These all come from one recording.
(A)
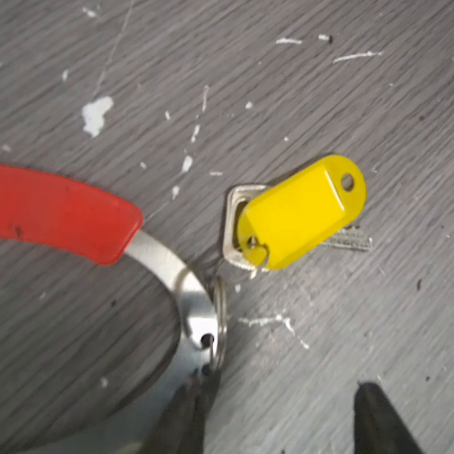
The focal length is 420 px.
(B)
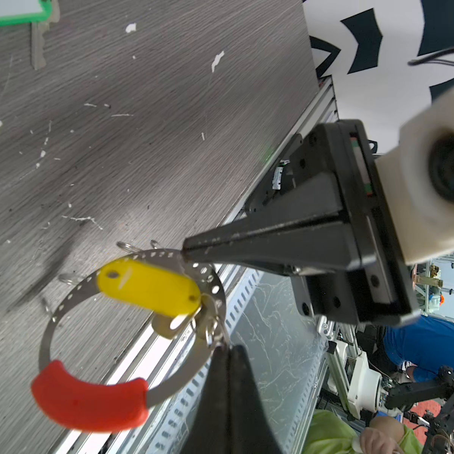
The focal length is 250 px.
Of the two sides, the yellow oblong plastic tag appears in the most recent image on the left.
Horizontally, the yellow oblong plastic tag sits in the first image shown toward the right.
